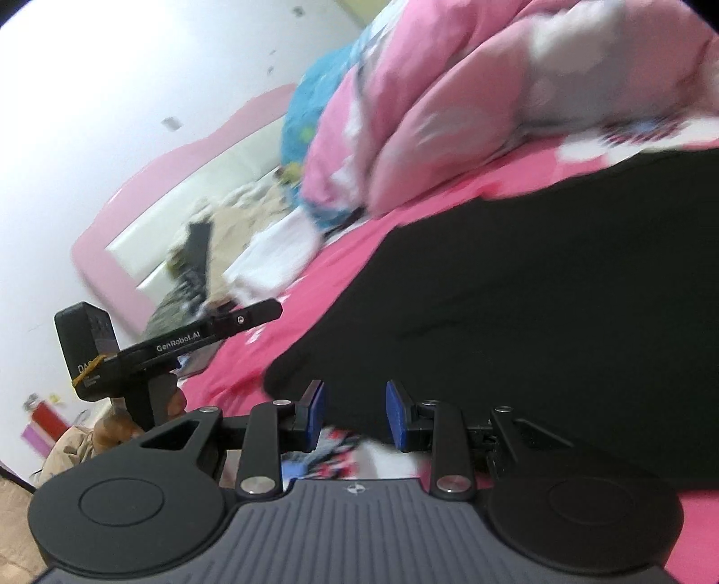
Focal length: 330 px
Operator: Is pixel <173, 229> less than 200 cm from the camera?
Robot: yep
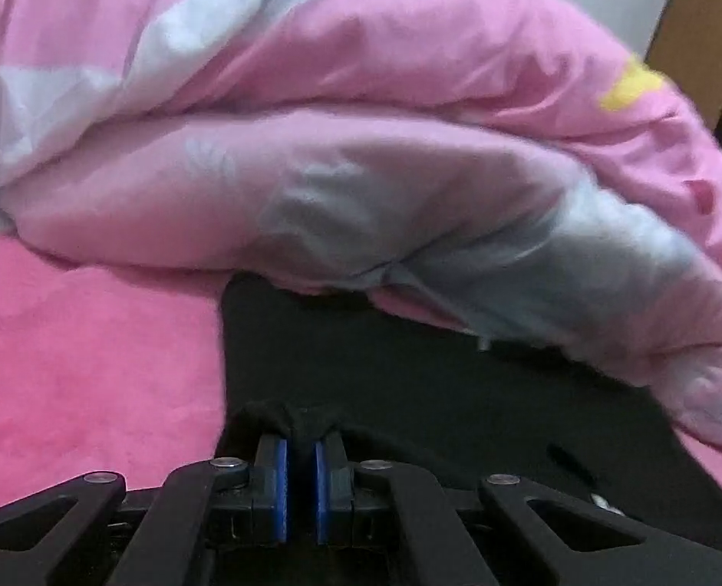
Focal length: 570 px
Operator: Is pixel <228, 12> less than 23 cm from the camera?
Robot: nope
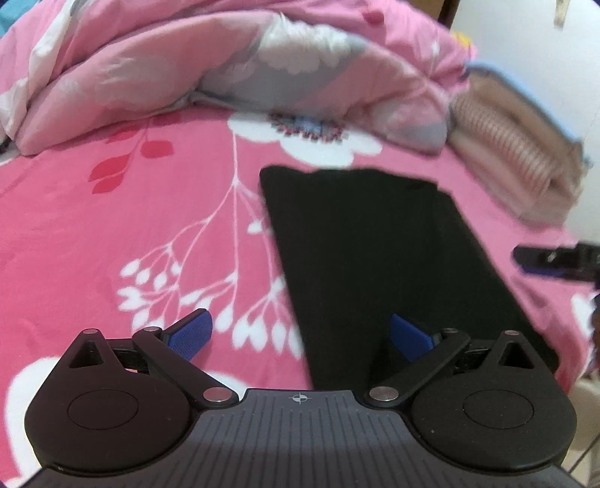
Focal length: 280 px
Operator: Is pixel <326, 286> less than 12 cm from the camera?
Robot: nope
